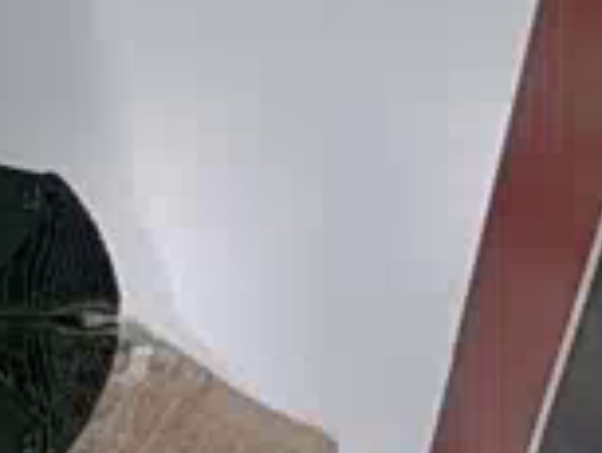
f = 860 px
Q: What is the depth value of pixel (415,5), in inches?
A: about 15.9 in
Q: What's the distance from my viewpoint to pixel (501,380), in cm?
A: about 292.8 cm
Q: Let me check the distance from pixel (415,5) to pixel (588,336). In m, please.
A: about 3.353 m
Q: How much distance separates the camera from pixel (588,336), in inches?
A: about 137.6 in
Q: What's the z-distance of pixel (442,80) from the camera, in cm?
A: about 43.9 cm
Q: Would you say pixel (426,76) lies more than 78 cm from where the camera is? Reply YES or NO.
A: NO
